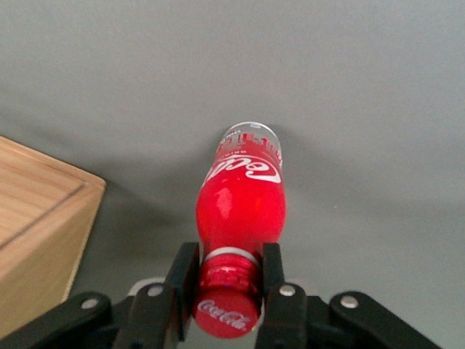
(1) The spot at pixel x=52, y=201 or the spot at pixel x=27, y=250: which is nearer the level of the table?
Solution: the spot at pixel x=52, y=201
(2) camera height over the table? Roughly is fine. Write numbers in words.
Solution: thirty-two centimetres
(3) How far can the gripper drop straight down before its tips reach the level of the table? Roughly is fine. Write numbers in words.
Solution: eighteen centimetres
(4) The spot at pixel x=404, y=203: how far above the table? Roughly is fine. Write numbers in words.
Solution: zero centimetres
